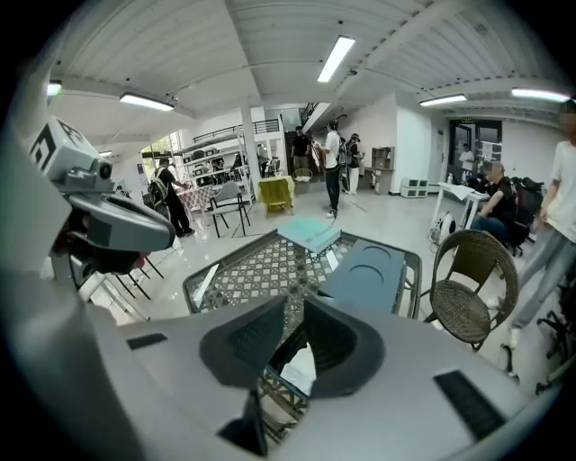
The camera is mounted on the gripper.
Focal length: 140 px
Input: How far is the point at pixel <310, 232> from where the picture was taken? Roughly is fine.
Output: I'd estimate 0.5 m.
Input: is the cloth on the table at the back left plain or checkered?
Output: checkered
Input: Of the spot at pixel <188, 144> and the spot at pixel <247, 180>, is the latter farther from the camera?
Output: No.
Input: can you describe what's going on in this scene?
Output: it's a fisheye view of a bright indoor workspace with white walls and a shiny floor, with gripper jaws in the foreground. a table with a few flat teal and blue-grey items on it sits in front, with a brown woven chair to its right. several people are standing around the room, and one is sitting near a white table on the right.
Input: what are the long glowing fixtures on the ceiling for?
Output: lighting up the room
